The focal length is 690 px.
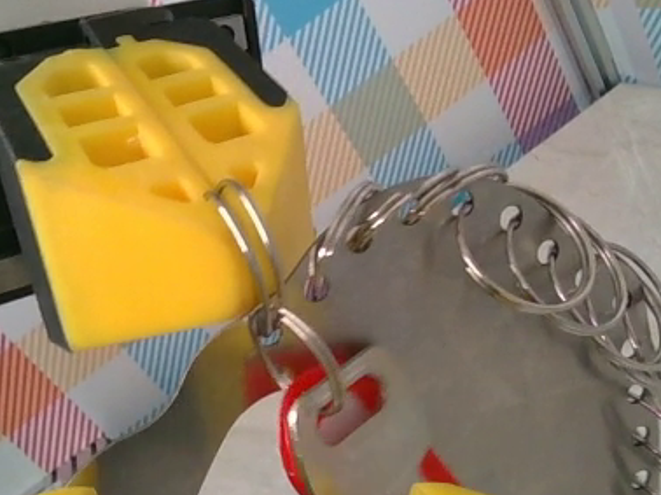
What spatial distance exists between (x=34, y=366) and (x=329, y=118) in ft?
1.415

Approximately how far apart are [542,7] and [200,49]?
30.32 inches

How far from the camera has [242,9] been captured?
181mm

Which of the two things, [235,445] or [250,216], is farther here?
[235,445]

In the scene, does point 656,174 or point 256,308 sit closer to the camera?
point 256,308

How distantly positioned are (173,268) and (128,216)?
0.010 m

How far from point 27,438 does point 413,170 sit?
550 millimetres

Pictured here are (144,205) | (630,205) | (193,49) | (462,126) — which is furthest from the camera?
(462,126)

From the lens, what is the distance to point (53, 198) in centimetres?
9.9

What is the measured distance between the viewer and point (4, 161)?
0.368 ft

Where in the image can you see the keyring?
(511,364)

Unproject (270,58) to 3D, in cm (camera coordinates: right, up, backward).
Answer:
(-6.5, 19.8, -72.4)

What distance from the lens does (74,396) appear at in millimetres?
761

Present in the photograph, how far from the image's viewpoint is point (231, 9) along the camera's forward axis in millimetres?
179

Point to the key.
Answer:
(362, 425)

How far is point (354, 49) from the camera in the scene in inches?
29.76

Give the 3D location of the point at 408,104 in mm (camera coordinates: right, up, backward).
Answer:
(86, 162, -800)

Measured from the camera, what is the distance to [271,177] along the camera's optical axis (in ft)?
0.355

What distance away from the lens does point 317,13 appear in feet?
2.391
